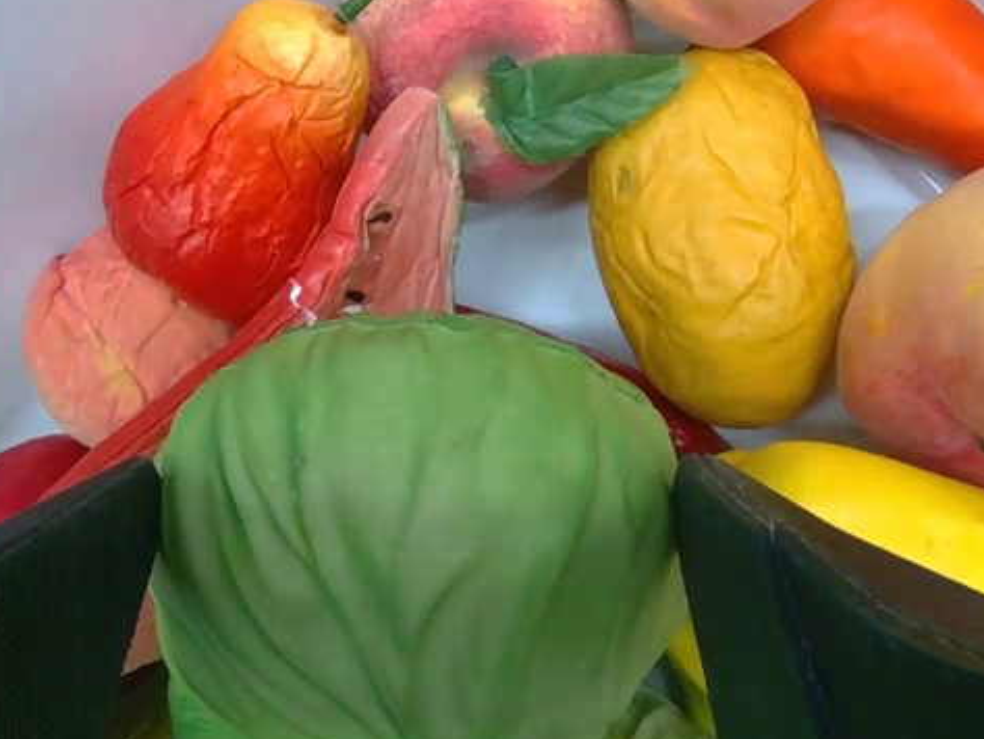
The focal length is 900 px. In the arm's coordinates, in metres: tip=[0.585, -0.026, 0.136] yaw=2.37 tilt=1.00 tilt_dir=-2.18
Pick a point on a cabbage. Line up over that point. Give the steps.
Cabbage: pixel (418, 590)
Spot straight below the gripper: (416, 476)
Offset right in the image ≈ 0.007 m
Offset up in the image ≈ -0.016 m
Image right, in the arm's axes = (cos(yaw), sin(yaw)) = (cos(2.37), sin(2.37)) = (-0.717, 0.697)
Image up, in the arm's axes = (-sin(yaw), cos(yaw)) = (-0.697, -0.717)
Move = offset right × image right + offset up × image up = 0.007 × (-0.717, 0.697) + (-0.016) × (-0.697, -0.717) = (0.006, 0.016) m
Target = tip + move = (0.585, -0.026) + (0.006, 0.016) = (0.591, -0.010) m
Distance to move = √(0.006² + 0.016²) = 0.017 m
Lined up before the move (within 0.02 m)? 0.017 < 0.02, so yes
